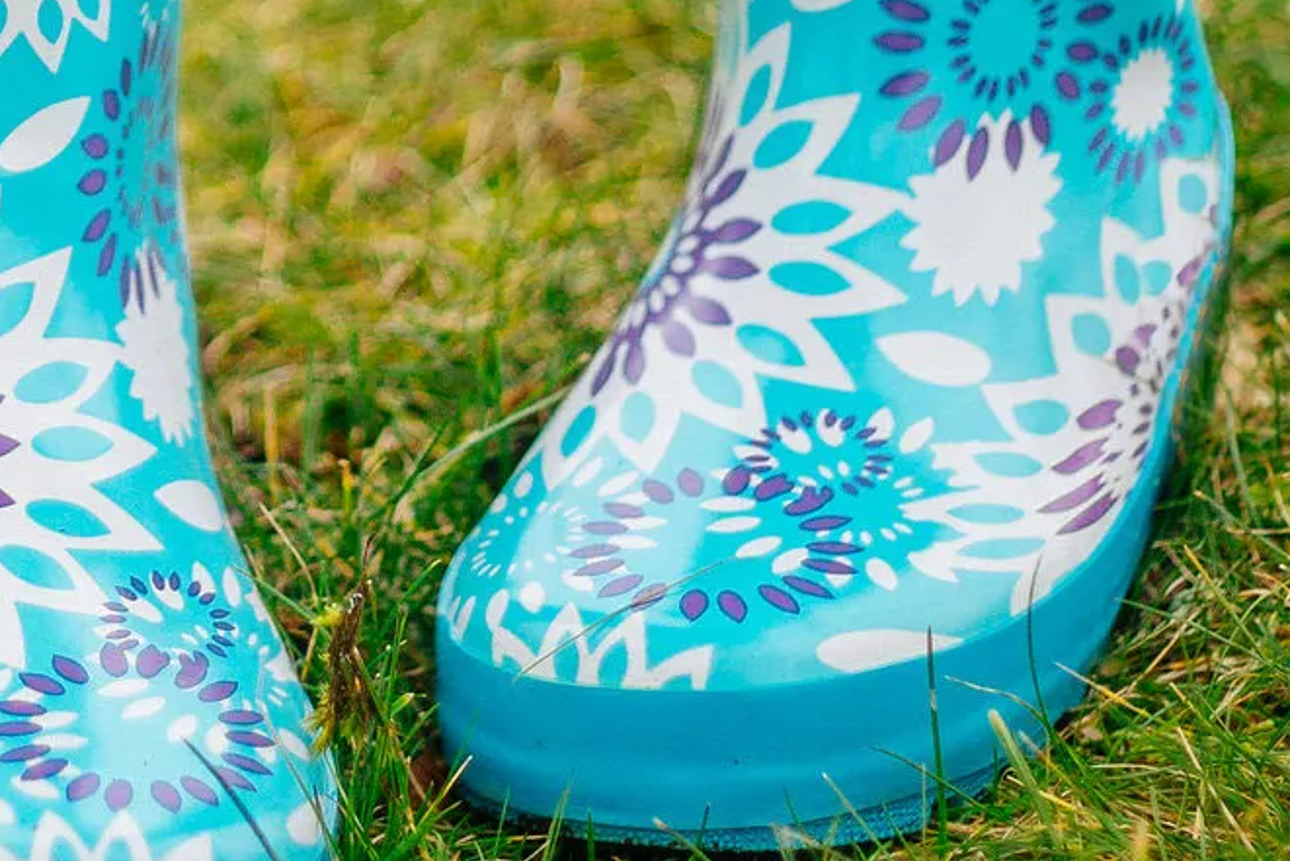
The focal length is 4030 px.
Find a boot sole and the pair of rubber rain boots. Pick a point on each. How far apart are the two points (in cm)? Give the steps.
Boot sole: pixel (806, 727), depth ≈ 59.1 cm
Pair of rubber rain boots: pixel (18, 77), depth ≈ 59.2 cm
Difference across the image ≈ 15.0 cm
Depth difference = 59.2 − 59.1 = 0.1 cm
Total distance = √(difference across the image² + depth difference²) = √(15.0² + 0.1²) = 15.0 cm
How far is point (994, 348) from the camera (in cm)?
62.6
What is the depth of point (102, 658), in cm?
57.8
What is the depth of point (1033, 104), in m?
0.639
